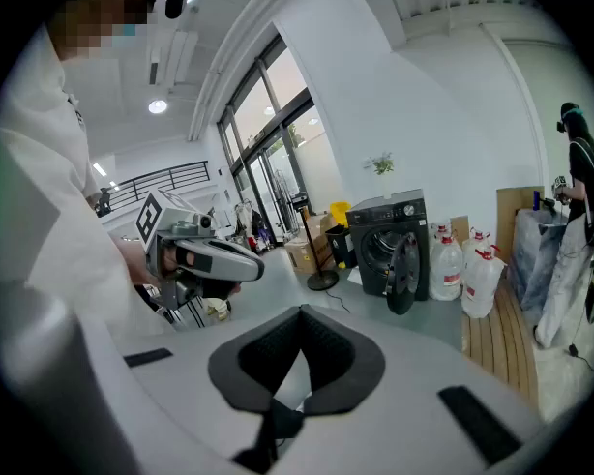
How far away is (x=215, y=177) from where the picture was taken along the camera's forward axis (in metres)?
4.272

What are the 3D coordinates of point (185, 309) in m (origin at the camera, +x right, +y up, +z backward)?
(-1.869, -1.198, -1.979)

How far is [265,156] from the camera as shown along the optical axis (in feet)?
9.725

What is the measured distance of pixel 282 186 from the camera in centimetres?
292.5

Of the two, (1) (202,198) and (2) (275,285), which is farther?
(1) (202,198)

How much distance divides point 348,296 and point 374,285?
0.301 metres

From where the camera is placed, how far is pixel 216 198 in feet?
14.745

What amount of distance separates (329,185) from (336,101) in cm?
120.9

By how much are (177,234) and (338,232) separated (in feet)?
6.643

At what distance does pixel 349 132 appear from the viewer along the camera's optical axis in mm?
1453

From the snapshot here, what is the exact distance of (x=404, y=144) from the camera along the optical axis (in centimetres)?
113.1

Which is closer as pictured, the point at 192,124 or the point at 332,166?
the point at 332,166

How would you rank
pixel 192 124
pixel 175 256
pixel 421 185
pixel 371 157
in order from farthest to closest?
pixel 192 124 > pixel 371 157 > pixel 421 185 > pixel 175 256

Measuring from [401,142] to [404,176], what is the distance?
35.5cm

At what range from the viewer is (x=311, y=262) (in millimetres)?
1983

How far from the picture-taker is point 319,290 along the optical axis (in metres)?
1.646

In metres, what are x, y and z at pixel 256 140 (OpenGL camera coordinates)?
(-0.878, 2.098, -2.791)

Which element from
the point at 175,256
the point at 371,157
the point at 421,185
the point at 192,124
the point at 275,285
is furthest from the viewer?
the point at 192,124

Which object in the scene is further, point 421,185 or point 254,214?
point 254,214

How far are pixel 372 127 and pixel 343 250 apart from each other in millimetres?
1493

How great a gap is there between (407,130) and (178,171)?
5.721 metres

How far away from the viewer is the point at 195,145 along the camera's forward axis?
402.7cm

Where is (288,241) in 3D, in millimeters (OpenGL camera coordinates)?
(-137, -65, -2440)
